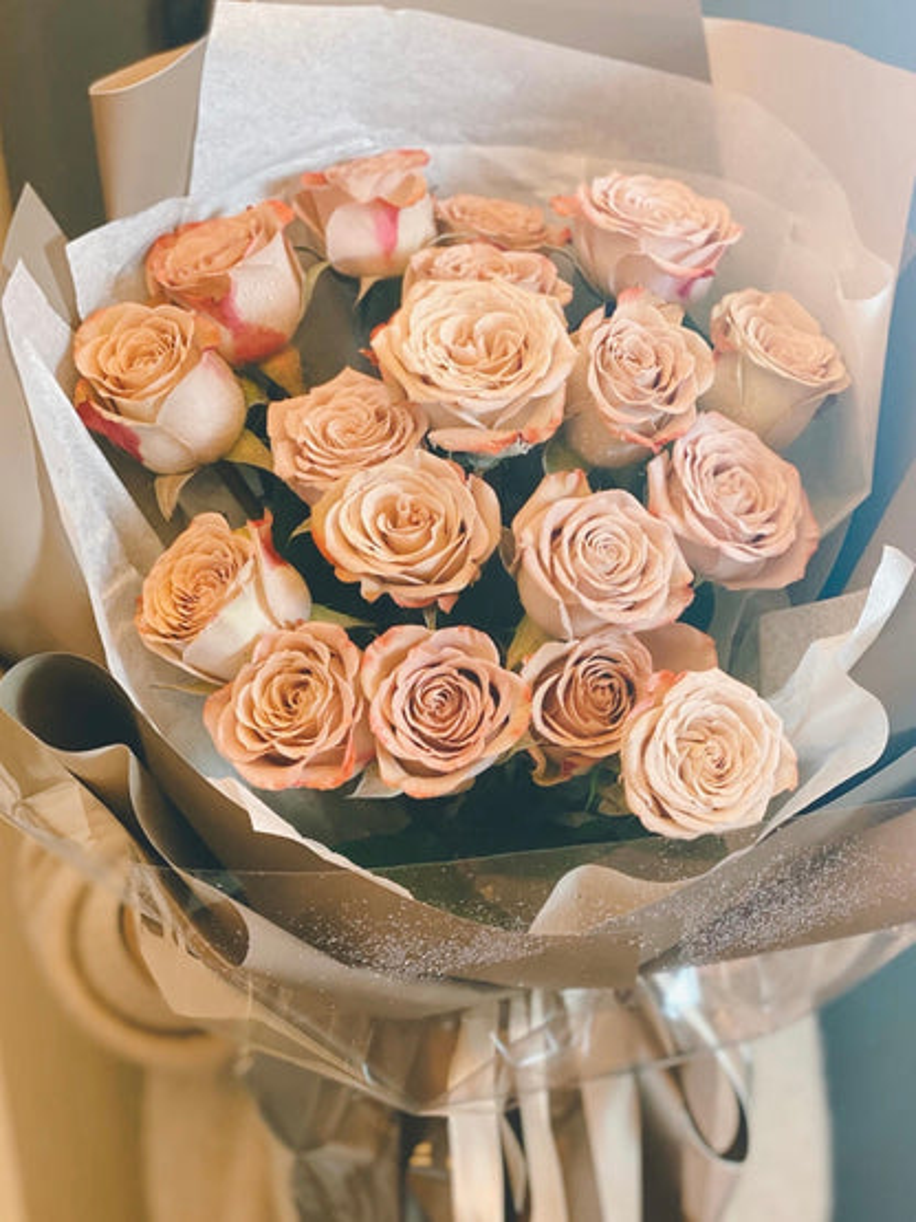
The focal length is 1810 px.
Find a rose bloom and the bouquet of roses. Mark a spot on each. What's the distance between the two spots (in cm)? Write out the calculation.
Rose bloom: pixel (478, 364), depth ≈ 63.7 cm
Bouquet of roses: pixel (472, 494), depth ≈ 62.7 cm
Offset in the image plane ≈ 4.6 cm
Depth offset = 63.7 − 62.7 = 1.0 cm
Total distance = √(offset in the image plane² + depth offset²) = √(4.6² + 1.0²) = 4.7 cm
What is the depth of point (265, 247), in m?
0.68
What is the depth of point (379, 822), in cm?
67.0
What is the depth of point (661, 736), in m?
0.59
